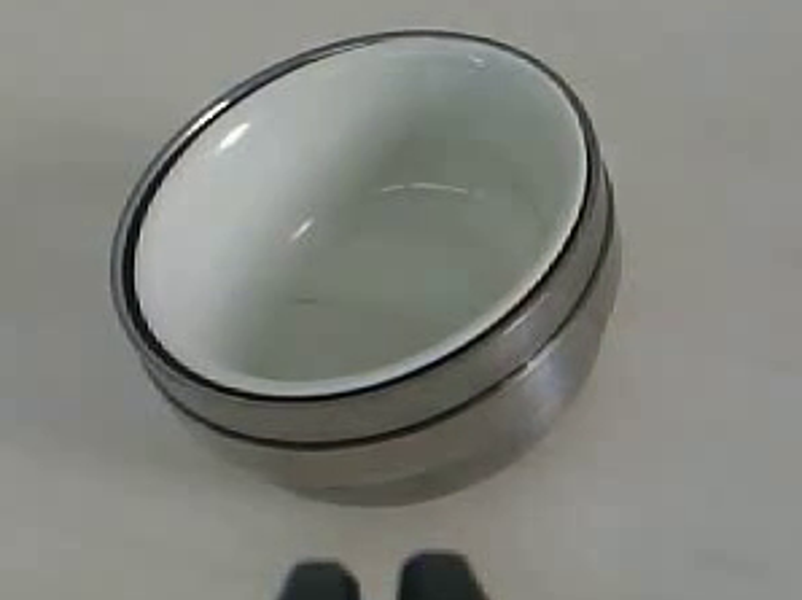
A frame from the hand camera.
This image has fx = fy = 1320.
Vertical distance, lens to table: 32.2 cm
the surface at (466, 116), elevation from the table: 6.6 cm
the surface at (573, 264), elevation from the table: 8.0 cm
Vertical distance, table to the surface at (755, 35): 0.0 cm
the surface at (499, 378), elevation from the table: 7.0 cm
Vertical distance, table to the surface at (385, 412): 7.6 cm
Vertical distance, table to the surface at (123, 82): 0.0 cm
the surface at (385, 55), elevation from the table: 8.4 cm
